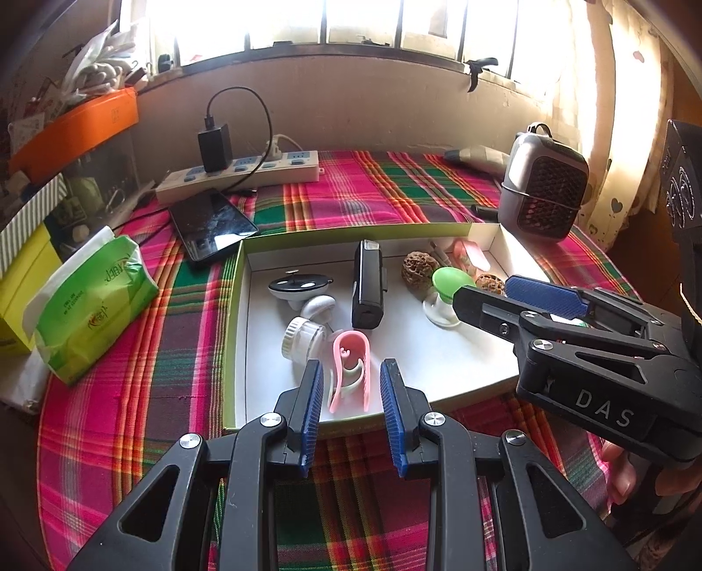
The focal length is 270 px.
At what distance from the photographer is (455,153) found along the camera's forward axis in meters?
0.433

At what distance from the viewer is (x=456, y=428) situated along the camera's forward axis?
0.236 ft

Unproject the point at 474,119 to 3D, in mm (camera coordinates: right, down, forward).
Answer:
(272, -396, 456)

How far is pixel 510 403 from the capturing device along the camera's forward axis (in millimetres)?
151

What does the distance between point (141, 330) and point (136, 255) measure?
64 millimetres

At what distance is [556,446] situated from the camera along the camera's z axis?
126 mm

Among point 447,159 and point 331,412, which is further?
point 447,159

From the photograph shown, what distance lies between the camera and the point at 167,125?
1.141ft

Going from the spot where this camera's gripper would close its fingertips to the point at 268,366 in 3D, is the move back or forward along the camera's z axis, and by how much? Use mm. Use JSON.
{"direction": "forward", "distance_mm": 34}

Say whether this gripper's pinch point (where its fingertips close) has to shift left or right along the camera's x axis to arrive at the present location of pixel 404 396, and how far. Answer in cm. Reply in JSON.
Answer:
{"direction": "right", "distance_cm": 1.9}

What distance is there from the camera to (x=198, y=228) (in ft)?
0.839

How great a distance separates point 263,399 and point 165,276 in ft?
0.543

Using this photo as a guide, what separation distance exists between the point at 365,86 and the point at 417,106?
0.115 meters

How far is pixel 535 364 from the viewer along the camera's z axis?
6.7 centimetres

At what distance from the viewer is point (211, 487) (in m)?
0.057

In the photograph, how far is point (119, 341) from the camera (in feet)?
0.548

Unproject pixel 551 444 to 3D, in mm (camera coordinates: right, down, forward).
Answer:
(139, 101, 128)

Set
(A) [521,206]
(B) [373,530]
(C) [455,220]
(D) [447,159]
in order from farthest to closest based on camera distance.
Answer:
(D) [447,159]
(C) [455,220]
(A) [521,206]
(B) [373,530]

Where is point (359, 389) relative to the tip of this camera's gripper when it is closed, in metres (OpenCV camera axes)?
(0.006, 0.020, 0.025)

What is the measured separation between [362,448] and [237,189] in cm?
35.4

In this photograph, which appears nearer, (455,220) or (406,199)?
(455,220)

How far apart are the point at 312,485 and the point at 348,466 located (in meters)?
0.023

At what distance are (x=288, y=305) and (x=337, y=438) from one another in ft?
0.341

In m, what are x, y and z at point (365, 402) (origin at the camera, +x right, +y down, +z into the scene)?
(0.008, 0.060, 0.149)

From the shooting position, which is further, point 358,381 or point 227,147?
point 227,147

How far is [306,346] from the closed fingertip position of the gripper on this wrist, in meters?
0.032

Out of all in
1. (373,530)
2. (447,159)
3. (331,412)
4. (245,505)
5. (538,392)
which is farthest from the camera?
(447,159)
